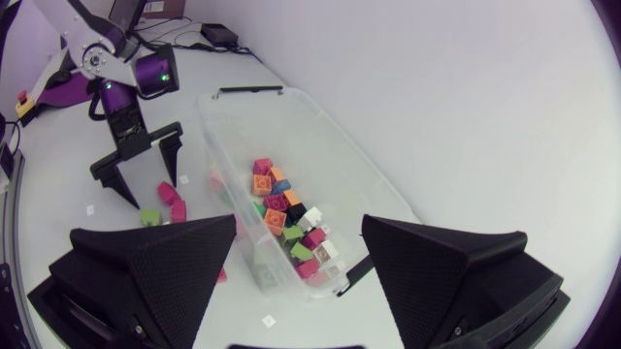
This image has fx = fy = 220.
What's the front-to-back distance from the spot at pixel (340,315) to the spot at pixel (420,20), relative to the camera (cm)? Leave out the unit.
10.0
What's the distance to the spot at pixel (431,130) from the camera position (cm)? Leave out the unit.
47.1
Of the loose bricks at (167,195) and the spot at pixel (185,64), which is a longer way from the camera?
spot at pixel (185,64)
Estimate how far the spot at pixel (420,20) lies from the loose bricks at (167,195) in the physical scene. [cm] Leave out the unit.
64.6
